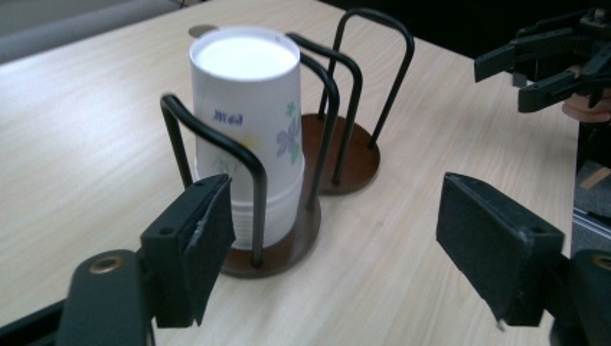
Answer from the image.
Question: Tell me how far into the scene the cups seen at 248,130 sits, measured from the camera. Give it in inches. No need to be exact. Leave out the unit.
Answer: 6

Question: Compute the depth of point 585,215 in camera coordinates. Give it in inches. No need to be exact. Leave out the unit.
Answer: 46

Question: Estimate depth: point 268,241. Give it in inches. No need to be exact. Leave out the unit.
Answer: 9

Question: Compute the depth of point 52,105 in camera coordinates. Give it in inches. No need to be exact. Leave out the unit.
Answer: 13

